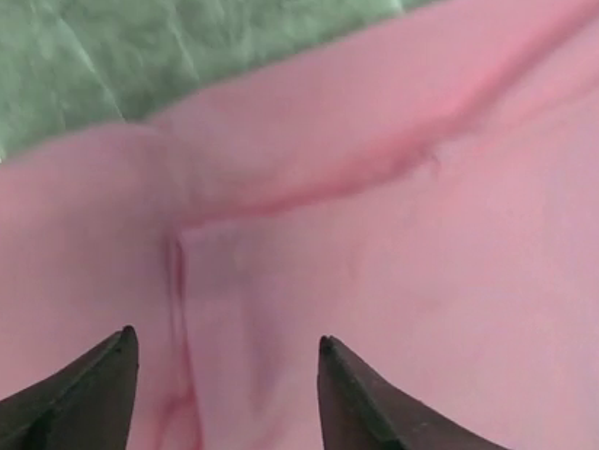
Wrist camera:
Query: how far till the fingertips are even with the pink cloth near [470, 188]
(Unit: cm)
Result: 11.5
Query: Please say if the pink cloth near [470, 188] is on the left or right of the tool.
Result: right
